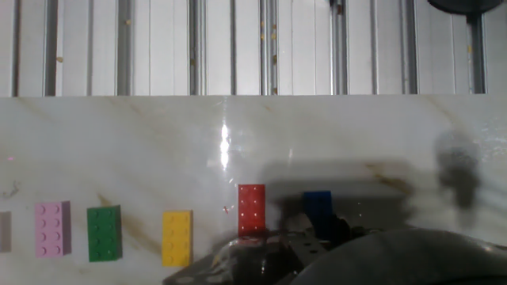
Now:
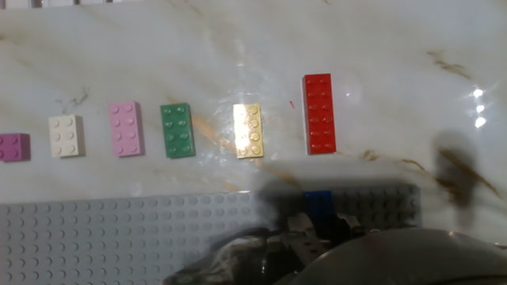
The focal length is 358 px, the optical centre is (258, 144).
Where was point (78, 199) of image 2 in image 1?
out of view
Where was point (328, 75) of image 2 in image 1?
[260, 186]
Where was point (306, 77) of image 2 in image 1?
[239, 186]
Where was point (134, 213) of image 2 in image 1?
out of view
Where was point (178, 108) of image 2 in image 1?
[105, 212]
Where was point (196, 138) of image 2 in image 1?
[123, 240]
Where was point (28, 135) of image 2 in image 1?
out of view
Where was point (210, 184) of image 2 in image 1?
out of view
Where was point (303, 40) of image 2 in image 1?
[241, 146]
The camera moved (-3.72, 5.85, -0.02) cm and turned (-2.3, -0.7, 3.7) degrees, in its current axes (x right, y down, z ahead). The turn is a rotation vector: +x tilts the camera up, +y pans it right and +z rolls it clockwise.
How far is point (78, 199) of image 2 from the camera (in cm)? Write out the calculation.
In image 1: out of view, so can't triangulate
Depth by eye ≈ 22.0 cm
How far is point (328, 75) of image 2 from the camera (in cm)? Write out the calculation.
In image 1: (260, 186)
Lens distortion: small
Corrected for the turn = (260, 186) rotated by (2.3, 0.7, -3.7) degrees = (267, 171)
Parallax in y = 171 - 75 = 96 px
Pixels from centre = 171 - 144 = 27 px
Depth = (focal length * move down - pixels from centre * move ahead) / parallax = (358 * 5.85 - 27 * (-0.02)) / 96 = (2094.3 - (-0.54)) / 96 = 2094.84 / 96 = 21.8 cm
